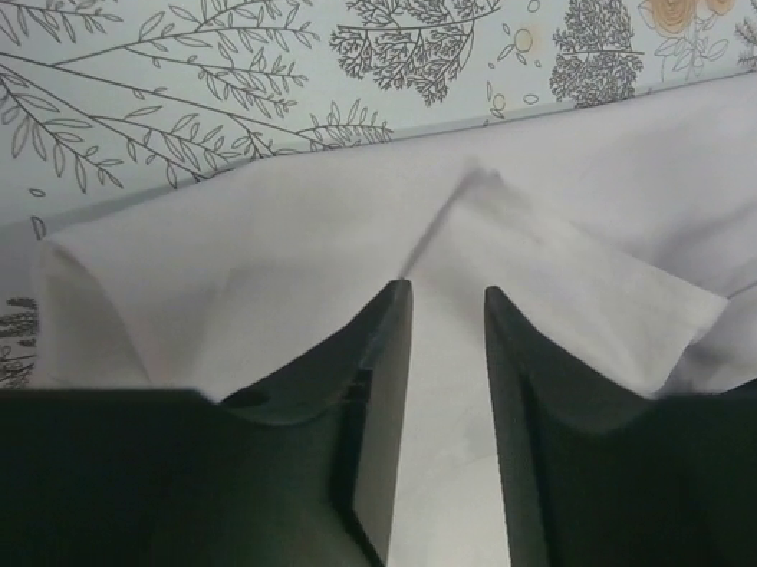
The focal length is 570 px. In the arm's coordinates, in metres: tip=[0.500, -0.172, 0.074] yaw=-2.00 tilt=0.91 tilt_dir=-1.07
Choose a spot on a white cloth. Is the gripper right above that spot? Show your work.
White cloth: at (754, 185)
Where the gripper would land: (352, 257)
Error right in the picture ≈ 0.272 m
Error up in the picture ≈ 0.005 m
Picture right, in the arm's axes = (cos(yaw), sin(yaw)) = (cos(-2.00), sin(-2.00)) = (-0.416, -0.909)
Picture up, in the arm's axes = (-sin(yaw), cos(yaw)) = (0.909, -0.416)
Move = error right × picture right + error up × picture up = 0.272 × (-0.416, -0.909) + 0.005 × (0.909, -0.416) = (-0.109, -0.249) m
Target = tip + move = (0.500, -0.172) + (-0.109, -0.249) = (0.391, -0.421) m
Distance to move = √((-0.109)² + (-0.249)²) = 0.272 m
Lined up (within 0.02 m)? 0.272 ≥ 0.02, so no
